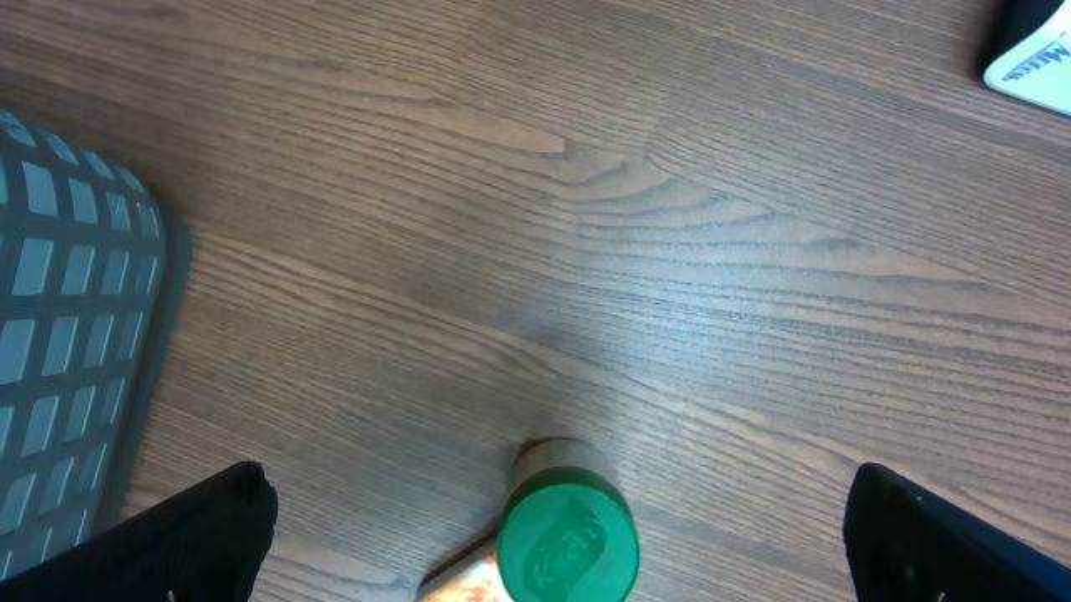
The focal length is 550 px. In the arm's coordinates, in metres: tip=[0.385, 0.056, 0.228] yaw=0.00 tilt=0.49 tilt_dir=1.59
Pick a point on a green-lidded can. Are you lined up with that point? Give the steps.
Green-lidded can: at (566, 534)
Going straight down, the gripper lands at: (538, 370)
Gap right in the picture: about 0.013 m
Gap up in the picture: about -0.066 m
Picture right, in the arm's axes = (cos(yaw), sin(yaw)) = (cos(0.00), sin(0.00)) = (1.000, 0.000)
Picture up, in the arm's axes = (-sin(yaw), cos(yaw)) = (0.000, 1.000)
Move = gap right * picture right + gap up * picture up = 0.013 * (1.000, 0.000) + (-0.066) * (0.000, 1.000) = (0.013, -0.066) m
New position = tip + move = (0.385, 0.056) + (0.013, -0.066) = (0.398, -0.010) m
Distance to move = sqrt(0.013^2 + (-0.066)^2) = 0.067 m
Lined up (within 0.02 m)? 0.067 >= 0.02, so no
